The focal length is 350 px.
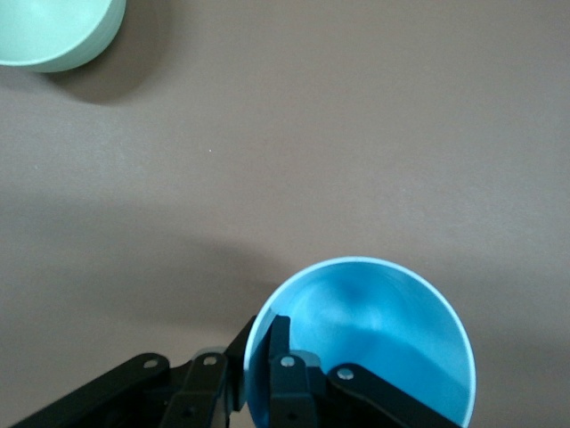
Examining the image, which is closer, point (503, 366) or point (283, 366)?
point (283, 366)

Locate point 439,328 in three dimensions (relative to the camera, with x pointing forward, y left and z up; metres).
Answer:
(0.145, -0.064, -0.047)

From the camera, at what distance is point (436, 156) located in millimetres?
284

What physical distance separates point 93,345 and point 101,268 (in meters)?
0.065

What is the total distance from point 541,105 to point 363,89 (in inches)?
5.89

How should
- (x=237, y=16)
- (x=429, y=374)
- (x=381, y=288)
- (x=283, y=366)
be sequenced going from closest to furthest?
(x=283, y=366)
(x=429, y=374)
(x=381, y=288)
(x=237, y=16)

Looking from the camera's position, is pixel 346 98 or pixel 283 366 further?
pixel 346 98

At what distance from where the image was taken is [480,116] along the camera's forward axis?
0.284 metres

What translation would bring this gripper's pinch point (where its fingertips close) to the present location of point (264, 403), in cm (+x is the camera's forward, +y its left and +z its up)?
(-4.0, -0.2, -0.5)

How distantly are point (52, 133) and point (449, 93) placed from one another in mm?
326

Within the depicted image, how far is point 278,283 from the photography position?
0.285 meters

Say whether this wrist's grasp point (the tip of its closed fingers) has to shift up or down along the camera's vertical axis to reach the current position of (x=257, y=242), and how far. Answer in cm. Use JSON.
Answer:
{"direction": "up", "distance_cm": 4.2}

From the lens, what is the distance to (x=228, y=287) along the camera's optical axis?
285mm

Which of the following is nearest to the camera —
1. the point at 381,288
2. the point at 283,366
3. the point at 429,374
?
the point at 283,366

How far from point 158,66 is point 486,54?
26.8 centimetres

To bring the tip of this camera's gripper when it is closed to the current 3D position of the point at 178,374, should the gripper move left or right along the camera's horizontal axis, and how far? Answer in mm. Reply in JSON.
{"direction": "left", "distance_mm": 25}

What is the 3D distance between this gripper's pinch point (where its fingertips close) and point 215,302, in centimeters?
13.1

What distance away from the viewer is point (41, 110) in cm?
27.7

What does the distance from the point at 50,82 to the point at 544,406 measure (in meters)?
0.491

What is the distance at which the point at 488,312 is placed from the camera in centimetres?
28.9

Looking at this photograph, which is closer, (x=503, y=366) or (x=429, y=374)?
(x=429, y=374)

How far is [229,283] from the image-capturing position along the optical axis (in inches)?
11.21

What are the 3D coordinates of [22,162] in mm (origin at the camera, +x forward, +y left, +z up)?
(278, 216, 45)

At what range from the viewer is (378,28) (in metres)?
0.280

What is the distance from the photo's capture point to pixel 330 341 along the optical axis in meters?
0.189

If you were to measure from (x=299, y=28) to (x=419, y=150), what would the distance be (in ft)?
0.457

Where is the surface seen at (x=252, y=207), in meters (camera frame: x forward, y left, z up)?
(0.283, 0.029, 0.009)
